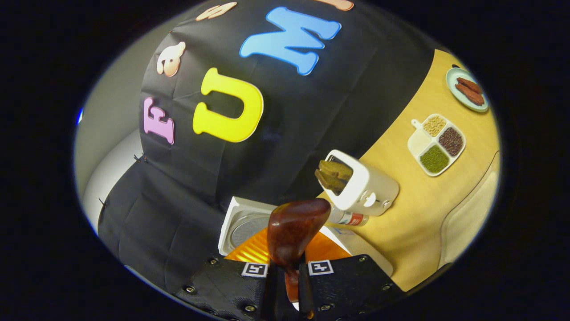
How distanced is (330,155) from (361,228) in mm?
291

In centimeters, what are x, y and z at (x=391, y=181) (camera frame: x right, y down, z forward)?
(26.1, 5.0, 28.5)

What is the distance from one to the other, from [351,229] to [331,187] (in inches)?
8.82

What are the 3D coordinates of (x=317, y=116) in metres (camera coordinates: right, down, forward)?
(0.115, -0.200, 0.502)

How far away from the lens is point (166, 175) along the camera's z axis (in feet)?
2.233

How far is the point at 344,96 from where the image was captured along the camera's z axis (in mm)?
442

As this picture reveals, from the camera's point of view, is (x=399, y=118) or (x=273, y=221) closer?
(x=273, y=221)

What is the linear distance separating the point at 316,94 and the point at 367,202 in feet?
1.382

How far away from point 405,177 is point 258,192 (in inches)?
26.18

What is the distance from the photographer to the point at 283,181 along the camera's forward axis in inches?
27.11

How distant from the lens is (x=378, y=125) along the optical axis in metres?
0.484

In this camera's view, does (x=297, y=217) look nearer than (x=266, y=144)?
Yes

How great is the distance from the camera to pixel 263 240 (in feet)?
0.333

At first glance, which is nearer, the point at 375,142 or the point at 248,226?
the point at 248,226

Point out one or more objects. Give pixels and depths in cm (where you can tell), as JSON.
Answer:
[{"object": "white toaster", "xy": [369, 187], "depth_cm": 26.5}, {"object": "wooden table", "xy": [414, 214]}, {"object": "clear rice container", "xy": [472, 209]}, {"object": "cooker lid", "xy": [240, 223], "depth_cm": 28.8}, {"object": "small bottle", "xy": [347, 217], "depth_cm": 33.3}]

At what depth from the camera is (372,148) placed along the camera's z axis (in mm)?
486

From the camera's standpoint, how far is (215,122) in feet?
1.748

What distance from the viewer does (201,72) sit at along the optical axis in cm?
40.6
